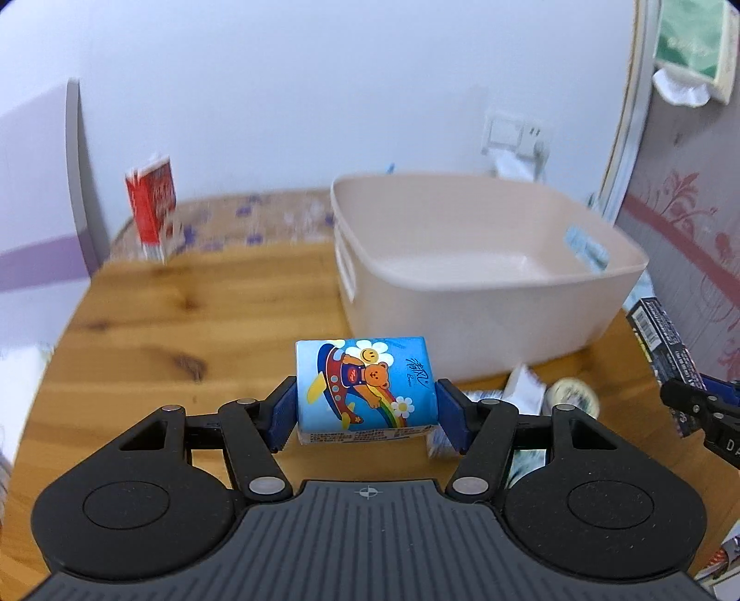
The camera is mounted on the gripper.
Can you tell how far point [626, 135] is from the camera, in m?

roughly 0.602 metres

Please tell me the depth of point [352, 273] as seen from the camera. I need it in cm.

roughly 25.1 centimetres

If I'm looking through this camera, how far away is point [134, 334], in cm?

roughly 30.1 centimetres

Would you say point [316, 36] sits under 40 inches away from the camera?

yes

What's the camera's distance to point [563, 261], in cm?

roughly 39.0 centimetres

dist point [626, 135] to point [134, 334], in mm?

roughly 1041 millimetres

